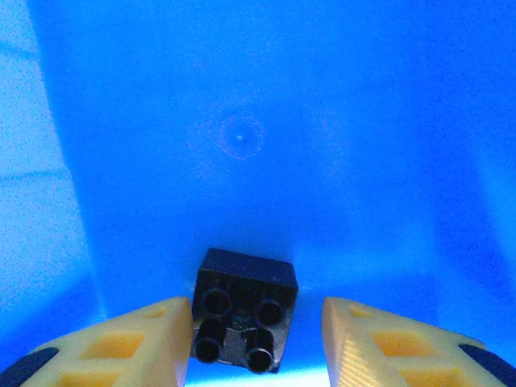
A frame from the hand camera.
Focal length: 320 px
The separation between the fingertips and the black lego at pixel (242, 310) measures 5 mm.
